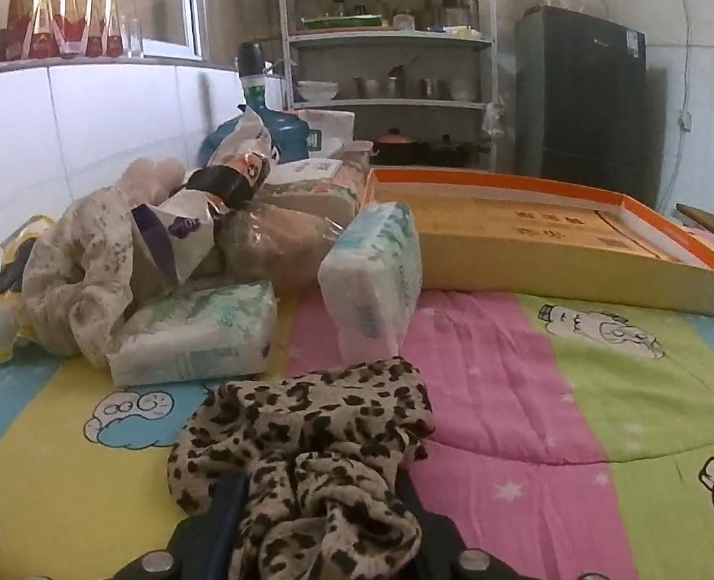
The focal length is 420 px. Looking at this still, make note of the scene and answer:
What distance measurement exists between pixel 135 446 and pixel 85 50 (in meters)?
0.697

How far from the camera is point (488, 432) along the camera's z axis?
0.467 feet

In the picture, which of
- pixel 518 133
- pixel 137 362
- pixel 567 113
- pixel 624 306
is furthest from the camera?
pixel 518 133

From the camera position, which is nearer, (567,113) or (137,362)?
(137,362)

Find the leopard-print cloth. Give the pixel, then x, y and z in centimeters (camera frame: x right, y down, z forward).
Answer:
(314, 474), at (-0.9, 4.2, 9.0)

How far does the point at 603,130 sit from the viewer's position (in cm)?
169.4

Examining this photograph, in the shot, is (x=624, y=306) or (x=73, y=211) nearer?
(x=73, y=211)

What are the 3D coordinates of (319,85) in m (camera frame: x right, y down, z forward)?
(-0.161, -1.043, 1.934)

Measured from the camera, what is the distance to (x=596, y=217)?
0.417m

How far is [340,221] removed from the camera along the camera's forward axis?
0.825 ft

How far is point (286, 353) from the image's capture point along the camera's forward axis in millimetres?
192

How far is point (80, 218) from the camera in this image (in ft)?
0.662

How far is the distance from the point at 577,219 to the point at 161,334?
16.14 inches

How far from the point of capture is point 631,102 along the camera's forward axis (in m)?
1.604

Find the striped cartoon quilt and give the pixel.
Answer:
[561, 385]

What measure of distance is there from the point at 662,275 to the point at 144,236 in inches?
11.96

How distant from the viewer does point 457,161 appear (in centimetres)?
208.0

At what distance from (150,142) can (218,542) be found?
872 millimetres

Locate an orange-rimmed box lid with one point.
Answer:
(561, 233)

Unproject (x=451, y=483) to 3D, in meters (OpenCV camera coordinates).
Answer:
(0.032, 0.061, 0.123)
